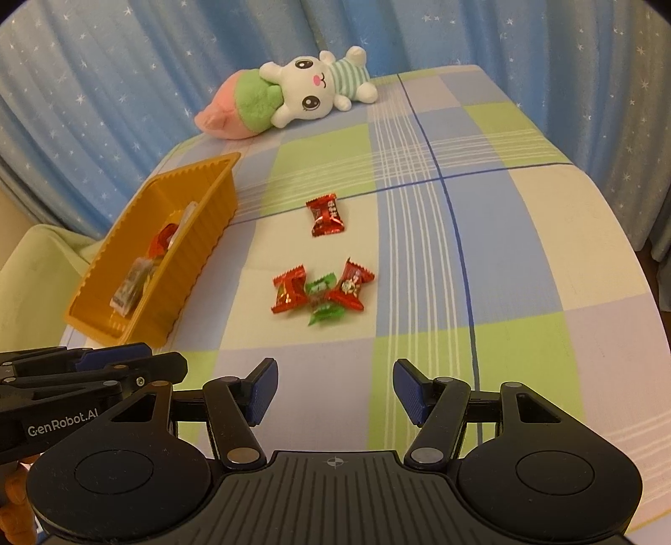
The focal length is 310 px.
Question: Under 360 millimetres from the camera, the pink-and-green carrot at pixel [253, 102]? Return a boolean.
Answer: false

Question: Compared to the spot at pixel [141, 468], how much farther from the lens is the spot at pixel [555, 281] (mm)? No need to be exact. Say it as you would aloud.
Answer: one hundred fifty-eight millimetres

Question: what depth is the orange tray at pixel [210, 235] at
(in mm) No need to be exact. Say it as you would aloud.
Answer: three hundred forty-nine millimetres

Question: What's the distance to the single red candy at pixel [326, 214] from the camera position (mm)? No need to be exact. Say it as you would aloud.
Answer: three hundred twelve millimetres

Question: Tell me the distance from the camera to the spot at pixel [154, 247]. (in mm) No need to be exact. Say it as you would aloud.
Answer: three hundred eighty millimetres

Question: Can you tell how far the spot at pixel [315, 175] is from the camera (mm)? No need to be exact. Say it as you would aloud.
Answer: three hundred eighty-three millimetres

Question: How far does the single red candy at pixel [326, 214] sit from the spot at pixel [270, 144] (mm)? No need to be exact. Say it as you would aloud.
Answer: two hundred sixty-four millimetres

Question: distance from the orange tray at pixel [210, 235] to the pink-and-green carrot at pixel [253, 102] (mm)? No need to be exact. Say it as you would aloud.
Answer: two hundred seventy-one millimetres

